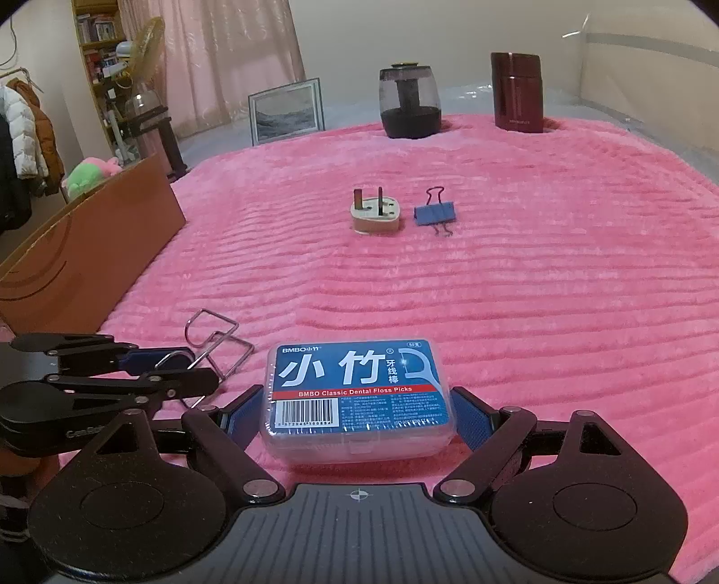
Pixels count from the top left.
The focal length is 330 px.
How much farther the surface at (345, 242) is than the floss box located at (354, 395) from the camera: 8in.
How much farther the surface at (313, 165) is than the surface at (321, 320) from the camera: 11in.
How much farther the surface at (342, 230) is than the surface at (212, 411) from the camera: 10in.
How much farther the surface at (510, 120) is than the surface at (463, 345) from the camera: 14in.
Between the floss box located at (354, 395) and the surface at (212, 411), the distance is 2in.
